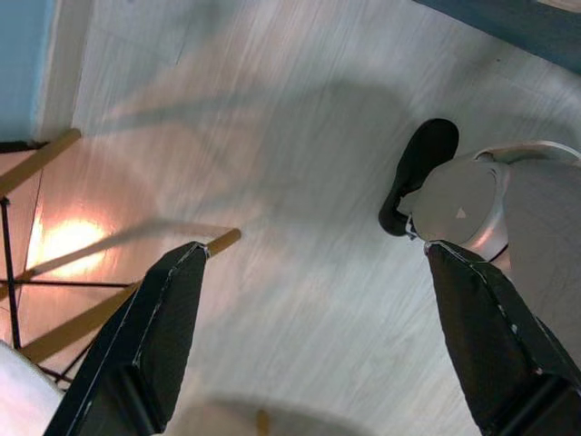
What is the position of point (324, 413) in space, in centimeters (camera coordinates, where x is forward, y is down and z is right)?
(78.4, 41.8, 6.7)

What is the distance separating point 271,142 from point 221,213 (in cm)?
16.3

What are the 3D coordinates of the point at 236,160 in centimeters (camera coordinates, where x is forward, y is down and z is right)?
(65.6, -10.2, -10.0)

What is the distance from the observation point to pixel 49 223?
764 millimetres

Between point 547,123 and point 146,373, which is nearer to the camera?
point 146,373

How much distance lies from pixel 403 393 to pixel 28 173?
798 millimetres

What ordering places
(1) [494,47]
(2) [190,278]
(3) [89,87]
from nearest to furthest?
(2) [190,278]
(1) [494,47]
(3) [89,87]

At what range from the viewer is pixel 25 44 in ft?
1.769

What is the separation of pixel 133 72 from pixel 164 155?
150 mm

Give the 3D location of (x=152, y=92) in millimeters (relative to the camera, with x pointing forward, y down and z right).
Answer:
(644, -220, -247)

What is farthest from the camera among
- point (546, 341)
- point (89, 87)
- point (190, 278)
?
point (89, 87)

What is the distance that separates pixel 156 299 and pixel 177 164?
636 mm

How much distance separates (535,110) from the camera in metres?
0.568

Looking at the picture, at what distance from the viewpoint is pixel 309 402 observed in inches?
30.78

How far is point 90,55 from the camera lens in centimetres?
64.0

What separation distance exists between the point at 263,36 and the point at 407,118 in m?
0.265

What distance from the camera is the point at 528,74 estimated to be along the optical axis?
55.4 centimetres

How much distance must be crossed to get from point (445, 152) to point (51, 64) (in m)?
0.650

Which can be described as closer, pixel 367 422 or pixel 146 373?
pixel 146 373

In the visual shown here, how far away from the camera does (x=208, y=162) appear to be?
66.5 cm

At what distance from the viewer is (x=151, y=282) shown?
0.268 feet

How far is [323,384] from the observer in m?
0.764

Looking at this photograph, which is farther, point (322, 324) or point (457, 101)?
point (322, 324)
